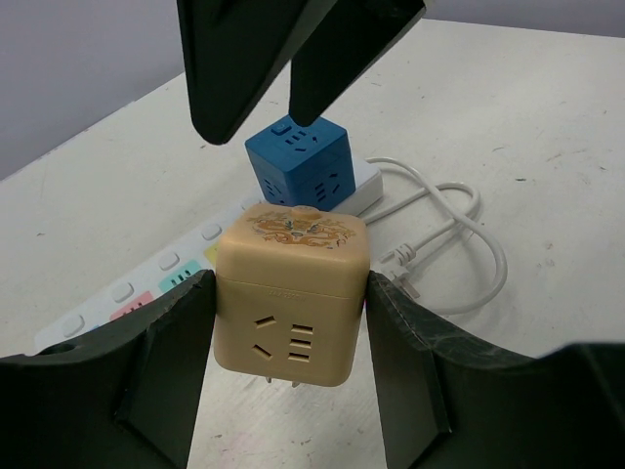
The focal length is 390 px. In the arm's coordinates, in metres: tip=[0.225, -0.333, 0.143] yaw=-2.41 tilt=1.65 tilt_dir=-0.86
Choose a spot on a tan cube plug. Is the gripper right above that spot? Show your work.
Tan cube plug: pixel (291, 268)
Spot straight below the gripper: (291, 281)
Gap right in the picture ≈ 0.003 m
Gap up in the picture ≈ -0.007 m, after correcting for the viewing angle (in raw pixels, the point is above the landing spot)
Picture right, in the arm's axes = (cos(yaw), sin(yaw)) = (cos(-2.41), sin(-2.41)) = (-0.744, -0.668)
Picture up, in the arm's axes = (-sin(yaw), cos(yaw)) = (0.668, -0.744)
Move = gap right * picture right + gap up * picture up = 0.003 * (-0.744, -0.668) + (-0.007) * (0.668, -0.744) = (-0.007, 0.003) m
New position = tip + move = (0.225, -0.333) + (-0.007, 0.003) = (0.218, -0.330) m
Length of the move = sqrt((-0.007)^2 + 0.003^2) = 0.008 m
Lined up (within 0.02 m)? 0.008 < 0.02, so yes
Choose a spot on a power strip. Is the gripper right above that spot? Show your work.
Power strip: pixel (189, 254)
Spot straight below the gripper: (291, 281)
Gap right in the picture ≈ -0.110 m
Gap up in the picture ≈ 0.114 m
Picture right, in the arm's axes = (cos(yaw), sin(yaw)) = (cos(-2.41), sin(-2.41)) = (-0.744, -0.668)
Picture up, in the arm's axes = (-sin(yaw), cos(yaw)) = (0.668, -0.744)
Move = gap right * picture right + gap up * picture up = -0.110 * (-0.744, -0.668) + 0.114 * (0.668, -0.744) = (0.158, -0.011) m
New position = tip + move = (0.225, -0.333) + (0.158, -0.011) = (0.383, -0.344) m
Length of the move = sqrt(0.158^2 + (-0.011)^2) = 0.158 m
Lined up (within 0.02 m)? 0.158 >= 0.02, so no
